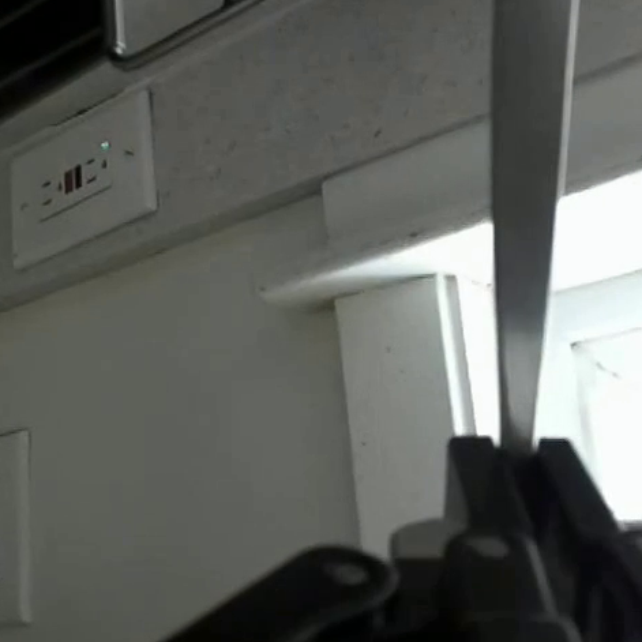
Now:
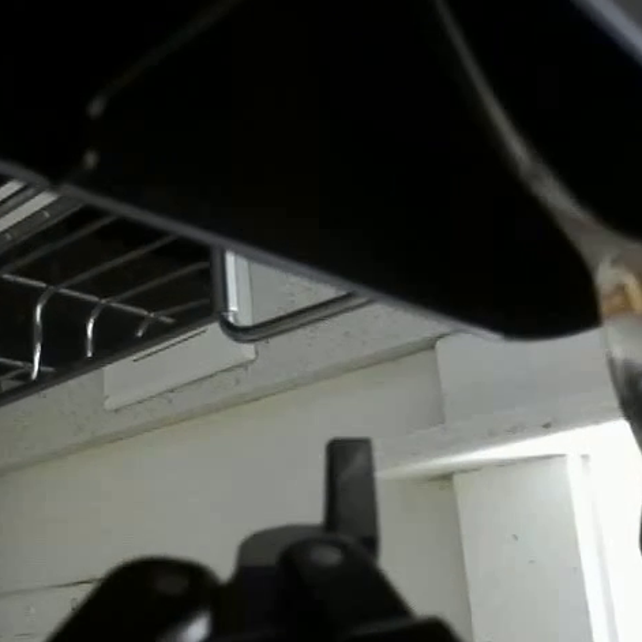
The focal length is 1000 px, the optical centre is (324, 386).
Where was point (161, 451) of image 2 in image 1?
[68, 306]
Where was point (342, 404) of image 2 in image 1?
[237, 247]
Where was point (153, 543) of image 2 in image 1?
[59, 392]
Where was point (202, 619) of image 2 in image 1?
on the gripper
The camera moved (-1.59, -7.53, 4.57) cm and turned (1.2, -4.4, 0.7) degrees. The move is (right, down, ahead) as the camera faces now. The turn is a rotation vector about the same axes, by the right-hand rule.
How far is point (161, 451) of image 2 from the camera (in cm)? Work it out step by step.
In image 1: (68, 306)
Lens distortion: small
Corrected for the turn = (68, 306) rotated by (-1.2, 4.4, -0.7) degrees = (148, 331)
Parallax in y = 331 - 451 = -120 px
Pixels from centre = 331 - 386 = -55 px
Depth = (focal length * move down - pixels from centre * move ahead) / parallax = (1000 * (-7.53) - (-55) * 4.57) / (-120) = (-7530 - (-251.35)) / (-120) = -7278.65 / (-120) = 60.7 cm
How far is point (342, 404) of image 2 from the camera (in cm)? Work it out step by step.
In image 1: (237, 247)
Lens distortion: small
Corrected for the turn = (237, 247) rotated by (-1.2, 4.4, -0.7) degrees = (313, 269)
Parallax in y = 269 - 404 = -135 px
Pixels from centre = 269 - 386 = -117 px
Depth = (focal length * move down - pixels from centre * move ahead) / parallax = (1000 * (-7.53) - (-117) * 4.57) / (-135) = (-7530 - (-534.69)) / (-135) = -6995.31 / (-135) = 51.8 cm
